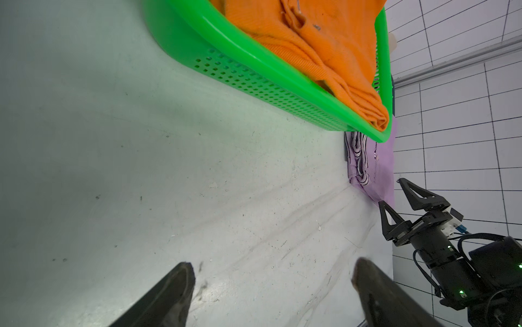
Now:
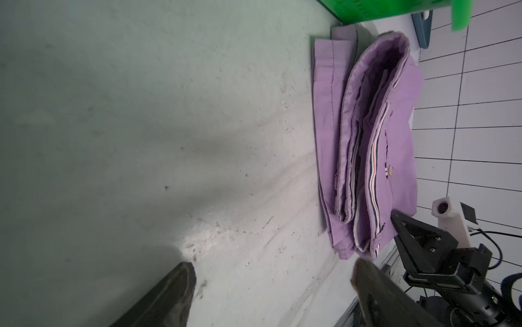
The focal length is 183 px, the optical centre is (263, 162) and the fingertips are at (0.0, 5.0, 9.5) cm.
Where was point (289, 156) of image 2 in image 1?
[296, 205]
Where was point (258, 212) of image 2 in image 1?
[279, 235]
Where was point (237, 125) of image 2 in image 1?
[261, 191]
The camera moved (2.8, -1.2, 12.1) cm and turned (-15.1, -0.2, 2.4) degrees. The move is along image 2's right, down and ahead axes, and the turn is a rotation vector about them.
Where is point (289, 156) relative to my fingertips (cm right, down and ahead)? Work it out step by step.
Same point in image 1: (296, 205)
Lens distortion: small
Without the rotation = (296, 205) rotated by (15.1, 0.2, -2.4) degrees = (297, 155)
Parallax in x = 297 - 289 = 8 px, too small to triangulate
Estimated depth ≈ 15.4 cm
Right of the camera = (x - centre x) · depth / focal length = (289 - 263) · 15.4 / 183 = 2.2 cm
Down from the camera = (y - centre y) · depth / focal length = (156 - 162) · 15.4 / 183 = -0.5 cm
From the fingertips = (right, down, depth) - fingertips = (2.2, -0.5, 15.4) - (0.0, 5.0, 9.5) = (2.2, -5.5, 5.9) cm
Between the fingers? no
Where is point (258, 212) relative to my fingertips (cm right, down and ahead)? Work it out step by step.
Same point in image 1: (279, 235)
Lens distortion: small, but non-square pixels can throw off triangulation
Estimated depth ≈ 13.6 cm
Right of the camera ≈ -0.4 cm
Down from the camera ≈ 3.4 cm
From the fingertips = (right, down, depth) - fingertips = (-0.4, 3.4, 13.6) - (0.0, 5.0, 9.5) = (-0.4, -1.6, 4.1) cm
Between the fingers? no
